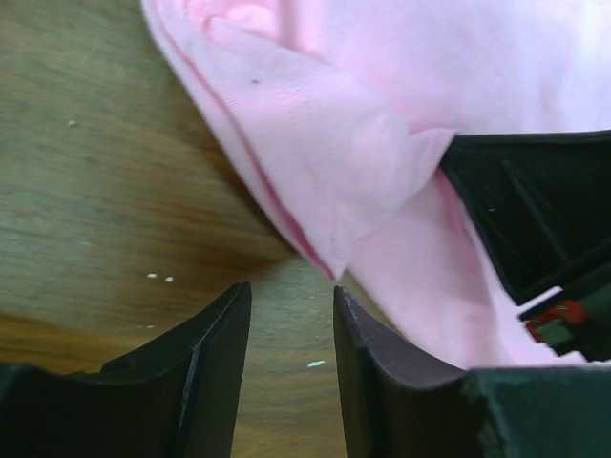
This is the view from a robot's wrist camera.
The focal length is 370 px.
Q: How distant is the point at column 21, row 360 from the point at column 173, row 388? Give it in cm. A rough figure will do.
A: 12 cm.
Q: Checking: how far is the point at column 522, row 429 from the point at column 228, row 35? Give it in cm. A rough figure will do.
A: 15 cm.
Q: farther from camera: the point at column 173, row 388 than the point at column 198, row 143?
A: No.
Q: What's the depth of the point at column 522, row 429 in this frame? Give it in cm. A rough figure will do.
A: 3 cm.
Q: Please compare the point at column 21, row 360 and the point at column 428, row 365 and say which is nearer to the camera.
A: The point at column 428, row 365.
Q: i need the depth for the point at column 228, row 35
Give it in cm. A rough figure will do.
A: 14 cm.
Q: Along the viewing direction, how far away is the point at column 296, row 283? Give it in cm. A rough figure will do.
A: 18 cm.
